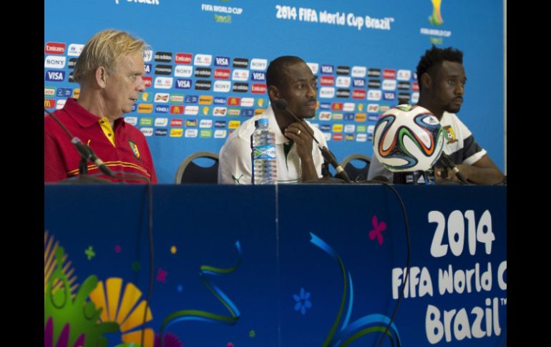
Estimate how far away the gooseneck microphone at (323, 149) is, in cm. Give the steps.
Edges: (279, 99), (348, 183)
Actual size parallel to the image plane ~ 33.8 cm
Size in pixels = sqrt((348 - 279)**2 + (183 - 99)**2) = 109 px
Focal length ~ 1510 px
Distance = focal length * actual size / size in pixels = 1510 * 33.8 / 109 = 468.2 cm
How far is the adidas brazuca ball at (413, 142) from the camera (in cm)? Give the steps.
Edges: (372, 138), (445, 138)
Actual size parallel to the image plane ~ 24.4 cm
Size in pixels = 445 - 372 = 73 px
Distance = focal length * actual size / size in pixels = 1510 * 24.4 / 73 = 504.7 cm
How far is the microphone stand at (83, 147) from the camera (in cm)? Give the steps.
Edges: (44, 111), (111, 182)
Actual size parallel to the image plane ~ 22.5 cm
Size in pixels = sqrt((111 - 44)**2 + (182 - 111)**2) = 98 px
Distance = focal length * actual size / size in pixels = 1510 * 22.5 / 98 = 346.7 cm
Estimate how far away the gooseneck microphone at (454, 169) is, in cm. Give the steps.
Edges: (442, 152), (466, 184)
Actual size parallel to the image plane ~ 14.3 cm
Size in pixels = sqrt((466 - 442)**2 + (184 - 152)**2) = 40 px
Distance = focal length * actual size / size in pixels = 1510 * 14.3 / 40 = 539.8 cm
